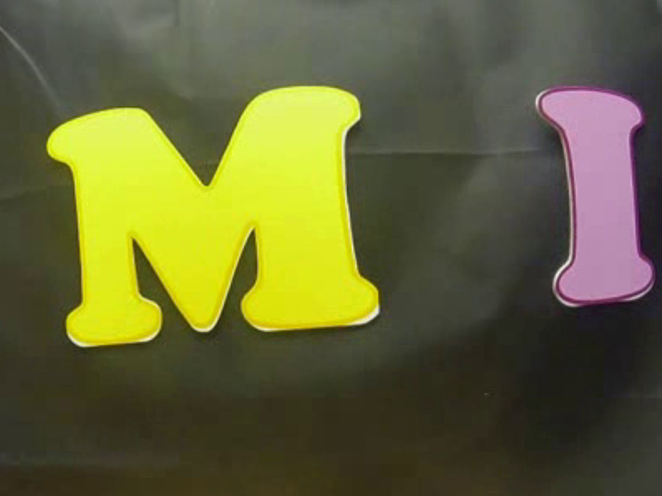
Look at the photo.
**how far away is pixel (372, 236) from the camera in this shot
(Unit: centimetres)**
I'd say 59.6 cm.

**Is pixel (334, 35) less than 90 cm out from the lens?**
Yep.

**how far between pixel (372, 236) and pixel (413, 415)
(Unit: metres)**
My estimate is 0.247 m.

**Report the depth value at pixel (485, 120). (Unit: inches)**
Depth: 24.2 in.

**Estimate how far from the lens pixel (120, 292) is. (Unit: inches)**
22.4 in from the camera.

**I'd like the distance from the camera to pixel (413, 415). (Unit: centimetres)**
Depth: 60.5 cm.

